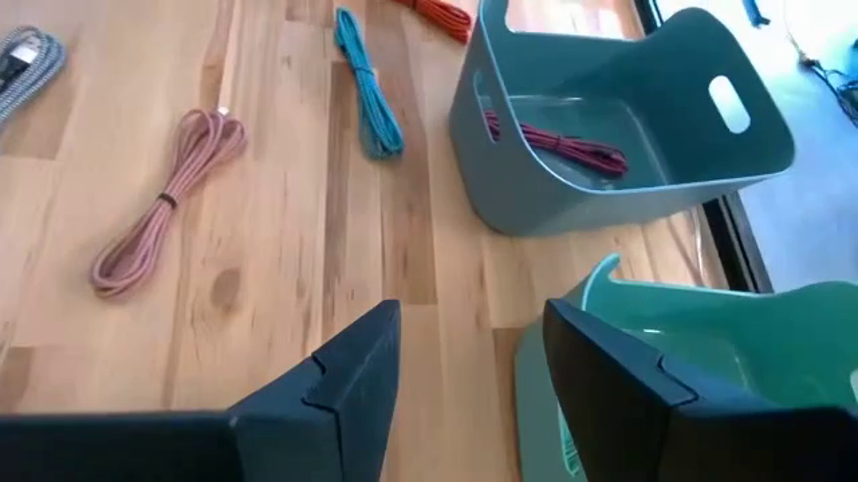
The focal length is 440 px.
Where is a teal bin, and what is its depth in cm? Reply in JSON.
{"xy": [609, 91], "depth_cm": 47.7}
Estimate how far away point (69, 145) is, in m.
0.30
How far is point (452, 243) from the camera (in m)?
0.37
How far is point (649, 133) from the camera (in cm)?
48.1
